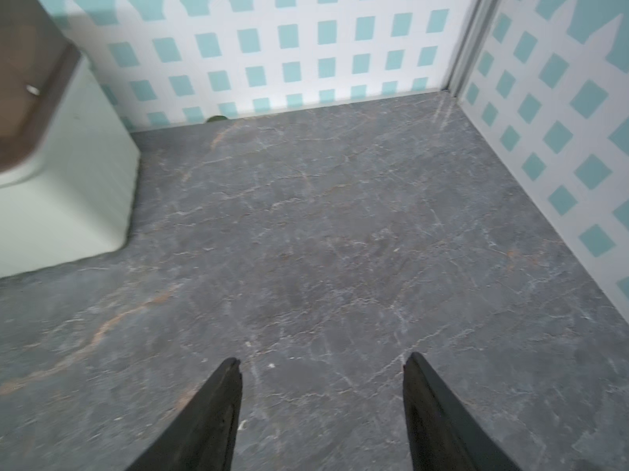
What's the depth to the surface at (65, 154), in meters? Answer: 0.236m.
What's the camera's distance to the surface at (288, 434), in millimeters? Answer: 221mm.
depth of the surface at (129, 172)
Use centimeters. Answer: 34.7cm.
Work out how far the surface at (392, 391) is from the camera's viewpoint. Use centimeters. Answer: 23.3cm.
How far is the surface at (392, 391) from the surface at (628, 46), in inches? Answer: 15.3in.
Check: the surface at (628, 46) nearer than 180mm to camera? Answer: No.
